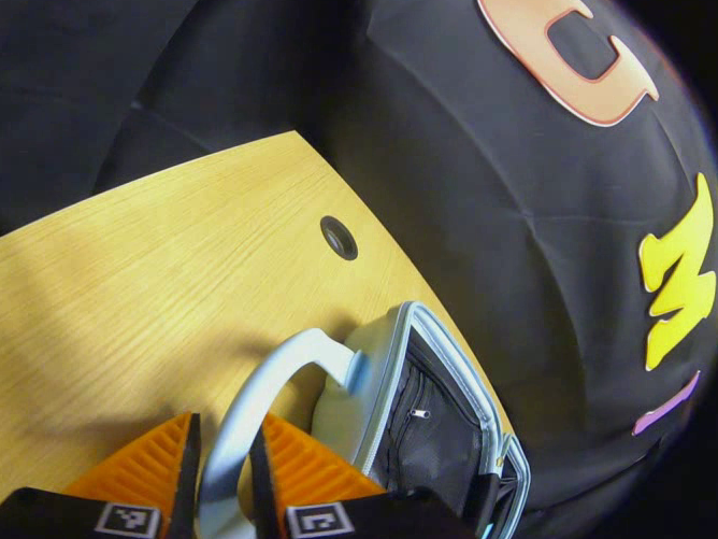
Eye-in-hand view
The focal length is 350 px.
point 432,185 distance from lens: 417 mm
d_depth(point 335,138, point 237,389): 249 mm
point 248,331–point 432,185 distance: 326 mm
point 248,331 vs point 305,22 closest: point 248,331
